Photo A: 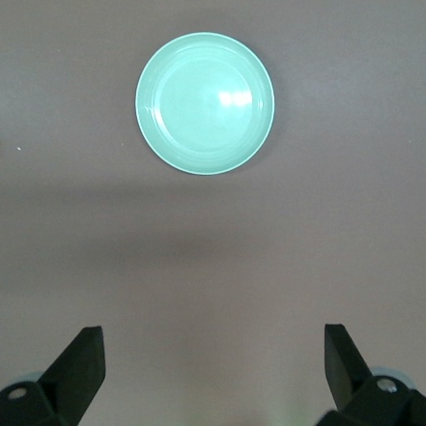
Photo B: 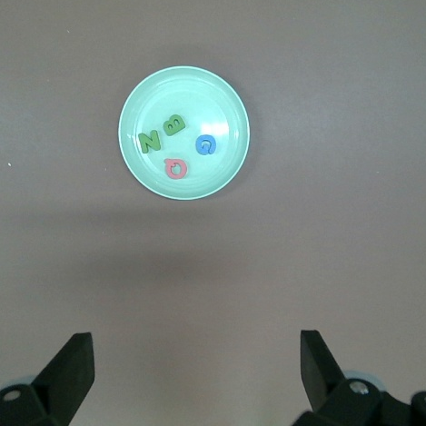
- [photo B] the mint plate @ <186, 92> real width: 7.8 inches
